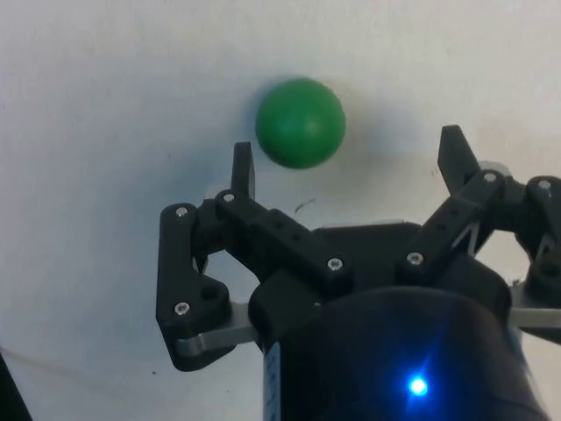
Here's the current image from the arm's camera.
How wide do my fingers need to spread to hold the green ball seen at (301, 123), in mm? About 43 mm.
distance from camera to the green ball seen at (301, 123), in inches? It's roughly 9.6 in from the lens.
